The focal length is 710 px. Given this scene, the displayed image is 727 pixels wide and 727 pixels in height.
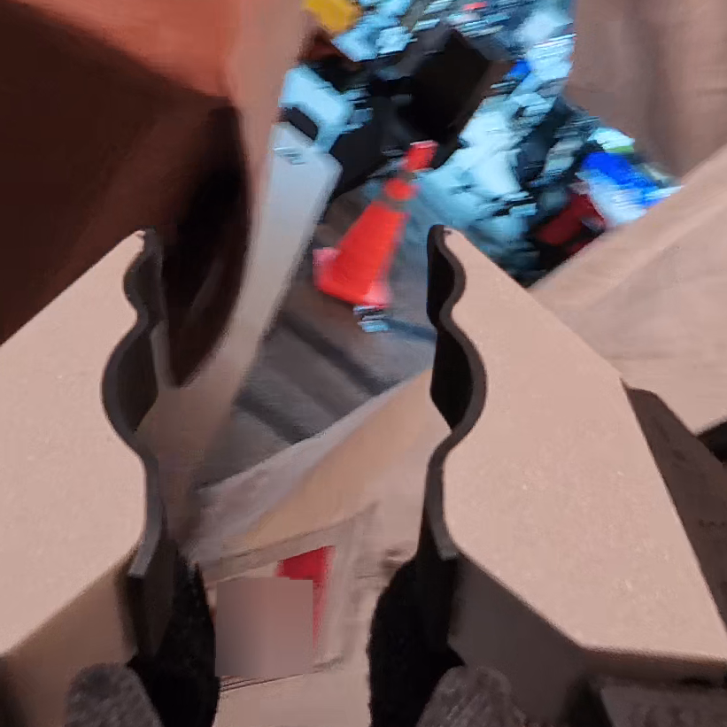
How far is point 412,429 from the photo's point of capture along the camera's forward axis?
1.150 feet

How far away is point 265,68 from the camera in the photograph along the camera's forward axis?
0.263 meters

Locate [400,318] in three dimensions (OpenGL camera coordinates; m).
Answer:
(0.153, 0.229, -3.240)

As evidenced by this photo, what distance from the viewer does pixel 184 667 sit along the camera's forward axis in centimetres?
34.0

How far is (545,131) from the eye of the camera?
474.1 centimetres

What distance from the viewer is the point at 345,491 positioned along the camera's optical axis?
0.352 m

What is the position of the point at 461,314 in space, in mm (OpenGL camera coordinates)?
(14, 8, -108)

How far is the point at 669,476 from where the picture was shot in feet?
0.277

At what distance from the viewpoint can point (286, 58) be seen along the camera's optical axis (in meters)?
0.314

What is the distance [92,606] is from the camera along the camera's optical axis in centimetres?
6.7

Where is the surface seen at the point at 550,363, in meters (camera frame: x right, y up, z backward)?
(0.025, 0.001, -0.099)

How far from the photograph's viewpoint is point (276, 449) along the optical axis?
2158 millimetres
